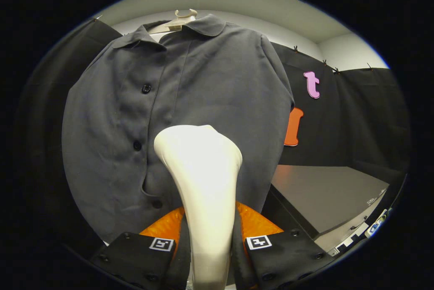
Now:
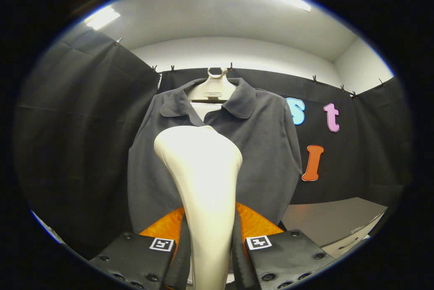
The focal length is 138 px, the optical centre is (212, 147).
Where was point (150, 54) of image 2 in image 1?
[127, 26]
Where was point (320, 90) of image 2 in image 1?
[301, 59]
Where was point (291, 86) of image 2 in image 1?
hidden
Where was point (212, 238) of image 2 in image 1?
on the gripper
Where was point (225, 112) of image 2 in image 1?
[186, 32]
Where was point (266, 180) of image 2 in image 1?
[242, 106]
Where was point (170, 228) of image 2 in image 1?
on the gripper
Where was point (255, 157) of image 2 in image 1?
[224, 75]
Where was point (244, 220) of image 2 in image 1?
on the gripper
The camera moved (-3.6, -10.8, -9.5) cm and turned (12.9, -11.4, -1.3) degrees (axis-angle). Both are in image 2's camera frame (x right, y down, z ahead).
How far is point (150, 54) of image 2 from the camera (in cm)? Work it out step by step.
Match in image 1: (127, 26)
Lens distortion: too large to triangulate
Estimated depth ≈ 155.8 cm
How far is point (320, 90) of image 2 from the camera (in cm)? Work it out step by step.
Match in image 1: (301, 59)
Lens distortion: too large to triangulate
Estimated depth ≈ 91.5 cm
